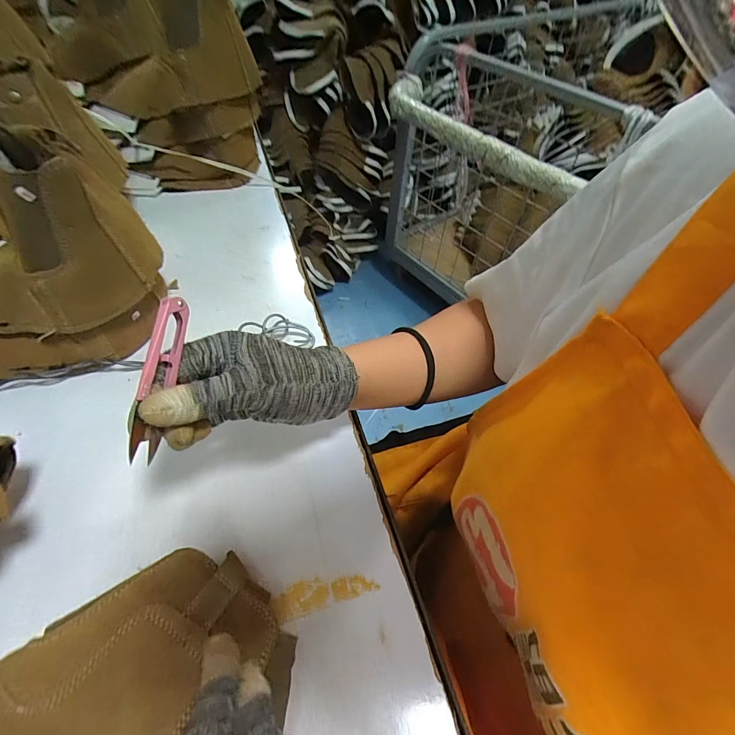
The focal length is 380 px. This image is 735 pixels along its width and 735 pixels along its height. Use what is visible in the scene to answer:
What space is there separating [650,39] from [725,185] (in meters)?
1.878

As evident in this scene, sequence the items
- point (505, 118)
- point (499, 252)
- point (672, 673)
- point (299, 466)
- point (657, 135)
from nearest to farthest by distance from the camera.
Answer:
point (672, 673)
point (657, 135)
point (299, 466)
point (499, 252)
point (505, 118)

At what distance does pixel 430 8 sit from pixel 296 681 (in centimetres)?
187.8

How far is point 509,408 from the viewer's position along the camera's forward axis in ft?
0.869

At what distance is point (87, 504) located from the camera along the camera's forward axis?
297 millimetres

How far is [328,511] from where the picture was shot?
0.984 ft

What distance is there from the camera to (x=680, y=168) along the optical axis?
0.179m

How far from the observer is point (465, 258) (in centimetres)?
138.6

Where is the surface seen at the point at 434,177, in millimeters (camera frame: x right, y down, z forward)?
(272, -767, 1545)

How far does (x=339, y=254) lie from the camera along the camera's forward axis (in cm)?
170.0

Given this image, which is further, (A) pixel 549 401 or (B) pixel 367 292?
(B) pixel 367 292

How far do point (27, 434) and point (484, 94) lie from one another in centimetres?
167.5

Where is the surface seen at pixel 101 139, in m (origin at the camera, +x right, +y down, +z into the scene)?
(-0.321, -0.275, 0.463)

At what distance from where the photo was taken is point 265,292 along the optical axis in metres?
0.463

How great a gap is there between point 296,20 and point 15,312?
5.154ft

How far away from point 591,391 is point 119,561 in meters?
0.328

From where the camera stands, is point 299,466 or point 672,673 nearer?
point 672,673

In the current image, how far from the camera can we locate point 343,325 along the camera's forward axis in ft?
5.038

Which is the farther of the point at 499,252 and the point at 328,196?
the point at 328,196

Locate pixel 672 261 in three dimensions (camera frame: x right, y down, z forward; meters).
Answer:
(0.138, -0.048, 0.174)

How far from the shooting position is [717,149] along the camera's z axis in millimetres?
168

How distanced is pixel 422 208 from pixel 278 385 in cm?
154.7

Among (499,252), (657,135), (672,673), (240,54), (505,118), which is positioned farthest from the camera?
(505,118)
